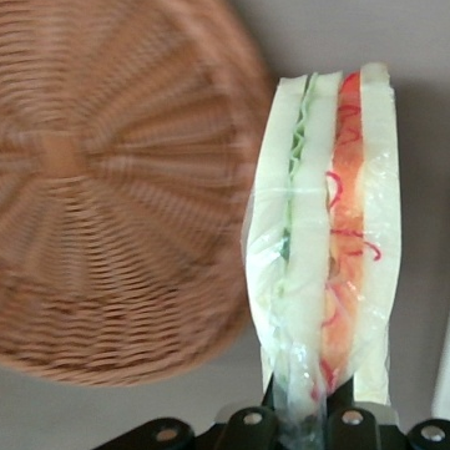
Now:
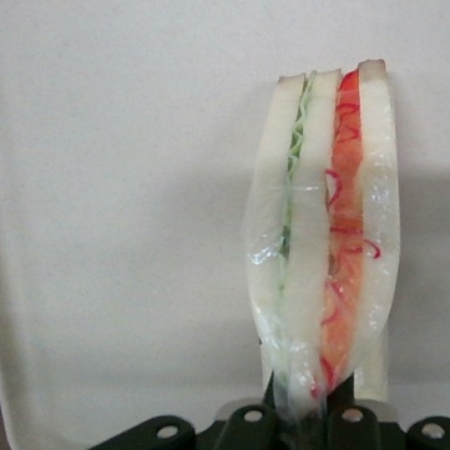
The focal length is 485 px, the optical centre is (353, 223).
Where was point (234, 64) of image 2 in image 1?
out of view
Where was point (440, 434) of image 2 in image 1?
on the gripper
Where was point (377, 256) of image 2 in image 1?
moved
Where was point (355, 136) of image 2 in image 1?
moved
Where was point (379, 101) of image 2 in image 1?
moved
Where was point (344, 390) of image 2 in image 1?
on the gripper
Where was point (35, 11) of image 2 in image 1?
out of view
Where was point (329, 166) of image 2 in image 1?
moved
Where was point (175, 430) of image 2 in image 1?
on the gripper
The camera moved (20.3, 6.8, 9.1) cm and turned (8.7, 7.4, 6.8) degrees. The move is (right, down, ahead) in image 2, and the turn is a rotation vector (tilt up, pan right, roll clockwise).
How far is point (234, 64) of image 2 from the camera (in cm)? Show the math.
Same point in image 1: out of view, so can't triangulate
Estimated depth ≈ 20.9 cm
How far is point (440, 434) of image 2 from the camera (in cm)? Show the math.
Same point in image 1: it moves with the camera, so can't triangulate
Estimated depth ≈ 10.7 cm
